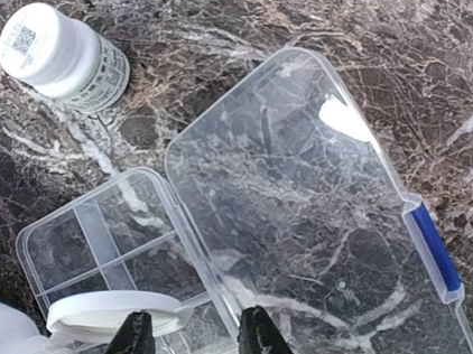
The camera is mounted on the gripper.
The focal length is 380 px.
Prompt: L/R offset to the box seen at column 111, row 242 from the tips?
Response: The horizontal offset in the image from the tool tip to the box seen at column 111, row 242 is 3.4 cm to the left.

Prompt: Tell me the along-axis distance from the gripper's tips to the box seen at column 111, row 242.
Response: Looking down the gripper's axis, the fingertips are behind the box seen at column 111, row 242 by 4.8 cm.

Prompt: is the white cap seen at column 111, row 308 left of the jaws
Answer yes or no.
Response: Yes

